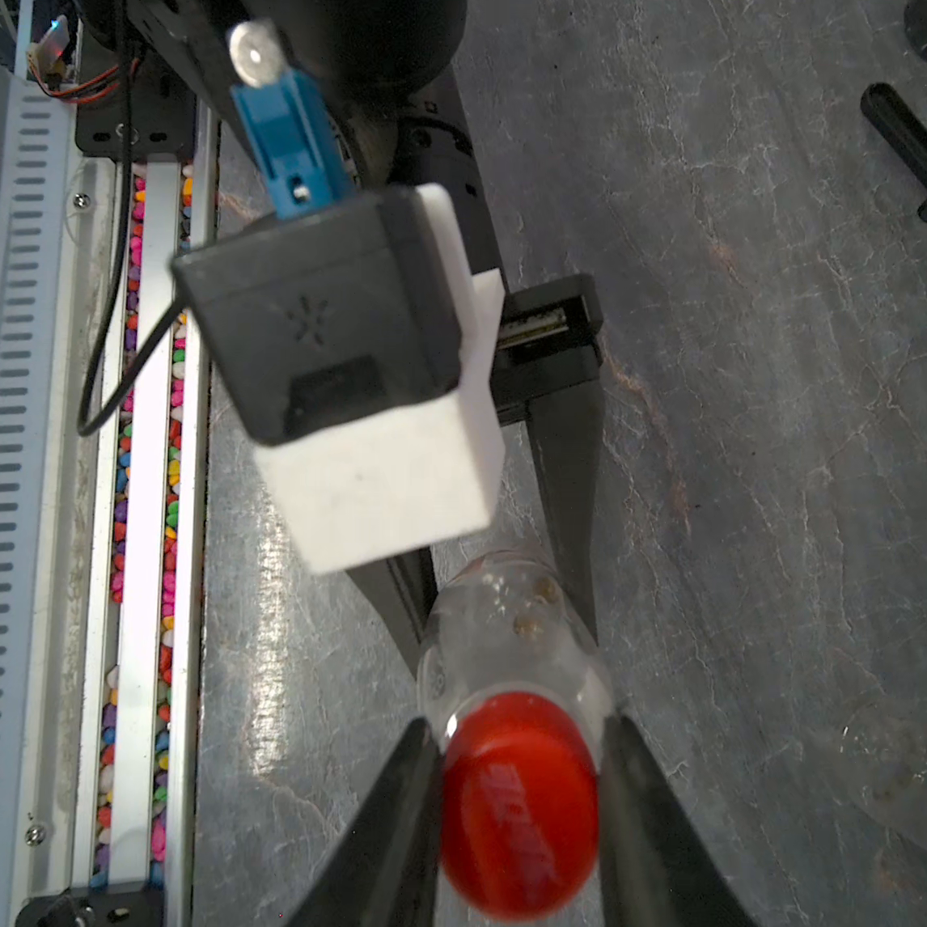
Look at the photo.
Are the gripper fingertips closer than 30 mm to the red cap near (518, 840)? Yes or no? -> Yes
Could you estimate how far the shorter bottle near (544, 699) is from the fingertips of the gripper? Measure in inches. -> 0.4 in
